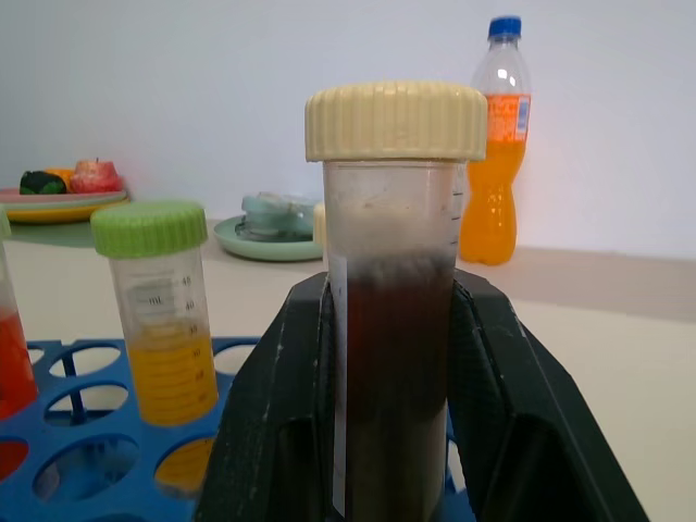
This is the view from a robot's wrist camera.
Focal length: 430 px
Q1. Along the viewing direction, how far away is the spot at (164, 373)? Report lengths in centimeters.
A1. about 13.9 centimeters

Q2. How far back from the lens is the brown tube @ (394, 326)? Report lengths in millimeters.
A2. about 76 millimeters

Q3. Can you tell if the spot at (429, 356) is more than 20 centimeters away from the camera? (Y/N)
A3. N

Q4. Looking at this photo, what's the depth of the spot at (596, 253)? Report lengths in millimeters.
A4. about 510 millimeters

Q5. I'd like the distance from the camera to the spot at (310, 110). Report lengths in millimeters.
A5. about 74 millimeters

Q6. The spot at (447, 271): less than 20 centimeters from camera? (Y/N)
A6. Y

